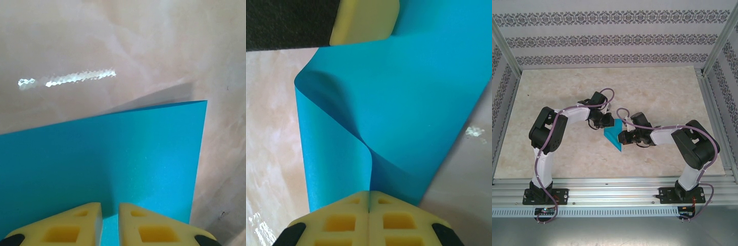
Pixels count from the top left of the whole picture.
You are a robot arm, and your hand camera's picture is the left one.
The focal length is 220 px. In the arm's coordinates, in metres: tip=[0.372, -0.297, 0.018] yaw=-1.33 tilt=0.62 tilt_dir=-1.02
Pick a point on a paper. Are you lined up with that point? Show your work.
Paper: pixel (89, 165)
Going straight down, the gripper lands at: (107, 210)
Gap right in the picture ≈ -0.008 m
Gap up in the picture ≈ 0.023 m
Picture right, in the arm's axes = (cos(yaw), sin(yaw)) = (cos(-1.33), sin(-1.33)) = (0.238, -0.971)
Picture up, in the arm's axes = (-sin(yaw), cos(yaw)) = (0.971, 0.238)
Move = gap right * picture right + gap up * picture up = -0.008 * (0.238, -0.971) + 0.023 * (0.971, 0.238) = (0.020, 0.013) m
New position = tip + move = (0.372, -0.297) + (0.020, 0.013) = (0.392, -0.284) m
Length of the move = sqrt(0.020^2 + 0.013^2) = 0.024 m
Lined up (within 0.02 m)? 0.024 >= 0.02, so no
